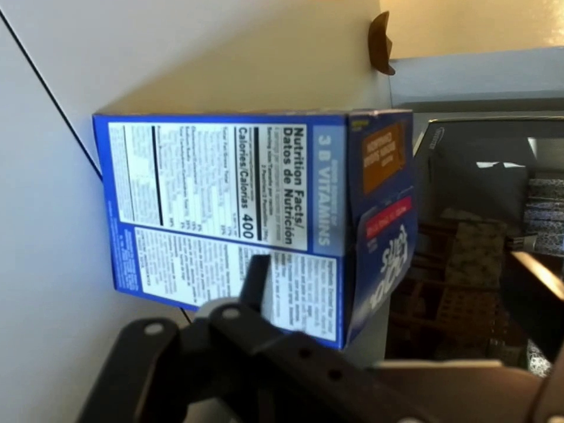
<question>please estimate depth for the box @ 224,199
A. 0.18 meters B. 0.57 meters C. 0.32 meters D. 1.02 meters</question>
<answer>A</answer>
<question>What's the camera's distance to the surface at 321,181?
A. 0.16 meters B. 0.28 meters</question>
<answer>A</answer>
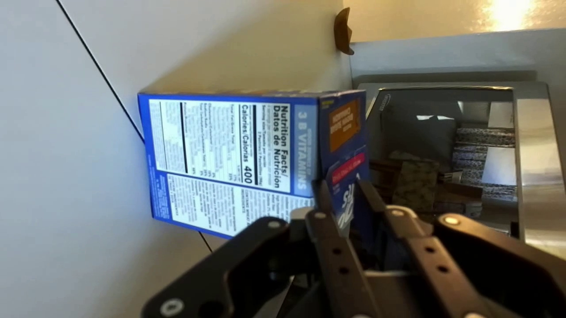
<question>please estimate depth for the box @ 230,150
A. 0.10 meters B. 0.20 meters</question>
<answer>B</answer>
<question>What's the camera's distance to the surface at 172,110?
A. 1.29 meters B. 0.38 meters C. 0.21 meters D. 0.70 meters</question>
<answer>C</answer>
